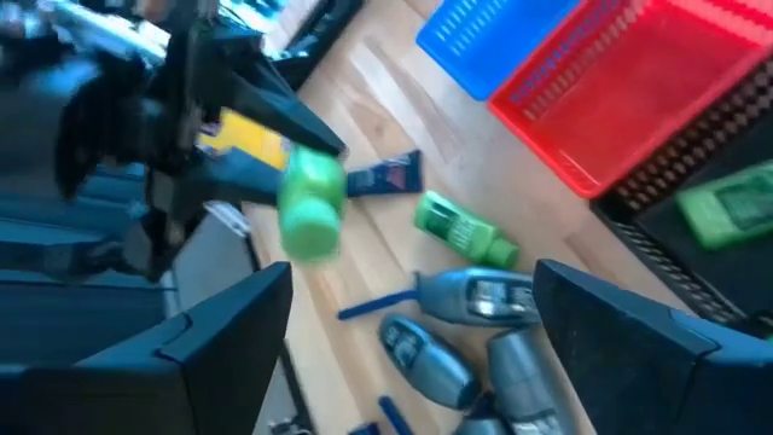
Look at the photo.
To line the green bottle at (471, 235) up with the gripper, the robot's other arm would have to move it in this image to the left.
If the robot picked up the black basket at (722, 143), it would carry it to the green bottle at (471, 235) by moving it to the left in the frame.
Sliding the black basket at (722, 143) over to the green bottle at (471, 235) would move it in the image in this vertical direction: down.
